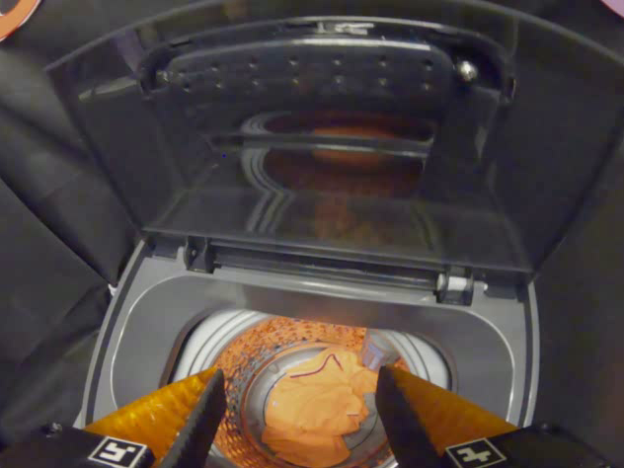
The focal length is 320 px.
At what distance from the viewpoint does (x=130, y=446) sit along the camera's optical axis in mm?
59

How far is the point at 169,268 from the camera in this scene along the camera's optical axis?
0.923ft

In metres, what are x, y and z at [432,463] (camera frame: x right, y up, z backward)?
(0.036, -0.077, -0.064)

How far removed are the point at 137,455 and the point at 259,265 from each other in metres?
0.209

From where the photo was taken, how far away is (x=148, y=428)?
3.09 inches

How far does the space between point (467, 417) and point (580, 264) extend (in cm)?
23.4

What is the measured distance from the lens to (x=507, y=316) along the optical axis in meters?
0.215

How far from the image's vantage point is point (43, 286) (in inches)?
29.77

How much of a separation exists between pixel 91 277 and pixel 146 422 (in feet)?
3.833

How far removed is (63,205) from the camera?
0.680 metres

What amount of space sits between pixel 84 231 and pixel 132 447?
3.210ft

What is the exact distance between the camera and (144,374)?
223mm

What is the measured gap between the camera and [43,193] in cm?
60.9

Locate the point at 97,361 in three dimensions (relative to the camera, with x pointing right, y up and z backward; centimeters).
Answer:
(-19.8, -13.2, -21.9)

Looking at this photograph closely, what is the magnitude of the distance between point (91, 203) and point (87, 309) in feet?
1.917

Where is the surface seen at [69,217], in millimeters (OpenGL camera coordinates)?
(-700, 65, -721)

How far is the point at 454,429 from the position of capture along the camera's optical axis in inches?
3.16
